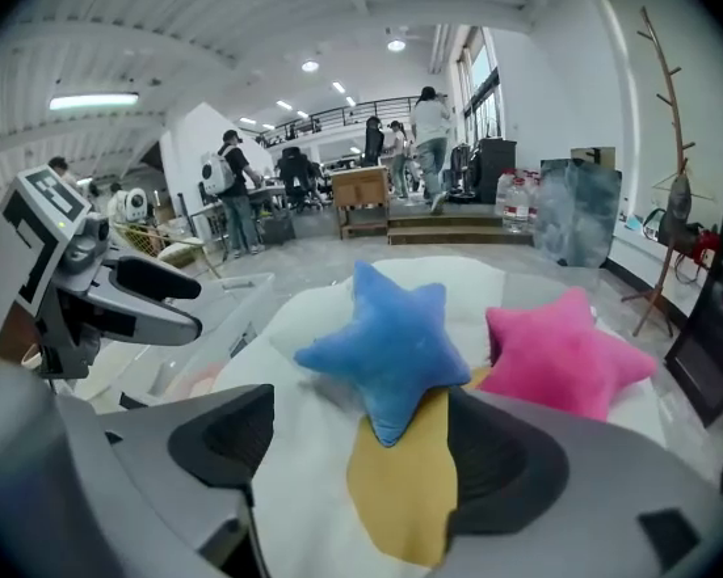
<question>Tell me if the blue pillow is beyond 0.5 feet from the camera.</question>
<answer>yes</answer>
